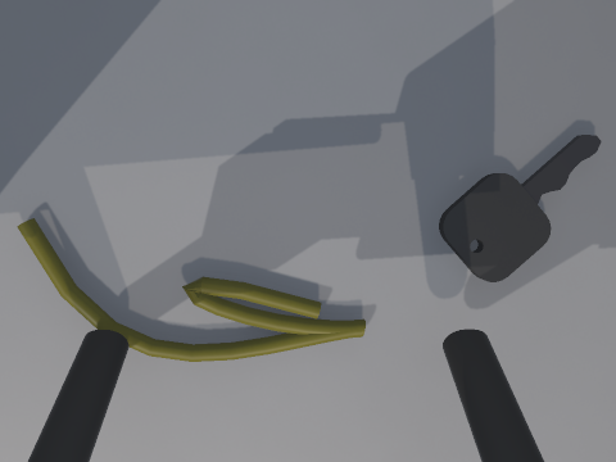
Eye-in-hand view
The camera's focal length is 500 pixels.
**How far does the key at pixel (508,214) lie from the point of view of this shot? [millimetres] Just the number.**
148

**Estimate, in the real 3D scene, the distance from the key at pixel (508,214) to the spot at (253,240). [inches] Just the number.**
2.9

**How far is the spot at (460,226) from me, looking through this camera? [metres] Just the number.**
0.147

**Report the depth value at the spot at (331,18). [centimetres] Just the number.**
14.2

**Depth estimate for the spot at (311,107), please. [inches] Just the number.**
5.7

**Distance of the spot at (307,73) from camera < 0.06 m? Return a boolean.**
False

